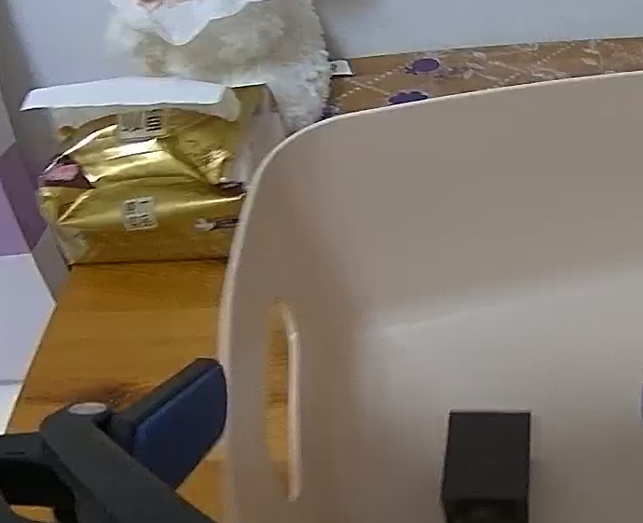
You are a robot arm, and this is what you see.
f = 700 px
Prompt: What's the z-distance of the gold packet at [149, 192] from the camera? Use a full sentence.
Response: The camera is separated from the gold packet at [149, 192] by 38.5 centimetres.

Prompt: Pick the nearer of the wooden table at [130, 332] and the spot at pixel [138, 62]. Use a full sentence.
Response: In the comparison between the wooden table at [130, 332] and the spot at pixel [138, 62], the closer to the camera is the wooden table at [130, 332].

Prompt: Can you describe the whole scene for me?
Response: A large beige plastic bin with a slot handle stands on a wooden surface, with a dark block inside it. Behind it on the left are a shiny gold packet and something fluffy and cream-coloured, in front of a pale wall. Part of a black gripper with a blue pad shows at the lower left.

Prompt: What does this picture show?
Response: It shows a beige plastic bin holding a black block, with a gold packet on the wooden surface beside it and part of a gripper in view.

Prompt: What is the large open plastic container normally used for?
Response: Storing or carrying things

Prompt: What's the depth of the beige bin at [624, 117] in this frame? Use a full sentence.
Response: Looking through the camera, the beige bin at [624, 117] is about 27.0 centimetres away.

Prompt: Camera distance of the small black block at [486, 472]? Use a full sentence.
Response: Measured from the camera, the small black block at [486, 472] is 23.6 centimetres away.

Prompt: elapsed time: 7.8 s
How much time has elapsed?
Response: The elapsed time is 7.8 seconds.

